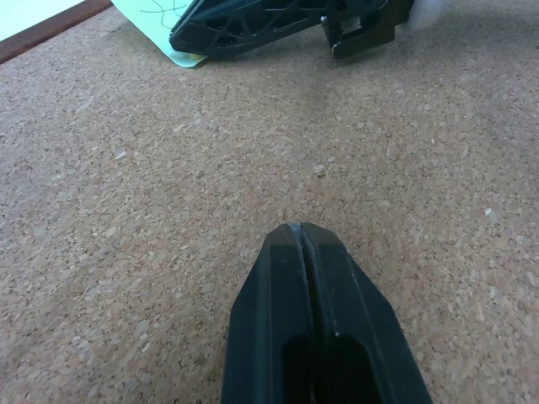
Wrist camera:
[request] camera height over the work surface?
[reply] Around 9.0 cm
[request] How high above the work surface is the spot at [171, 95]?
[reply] Around 0.0 cm
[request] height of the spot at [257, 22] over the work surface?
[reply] Around 2.0 cm
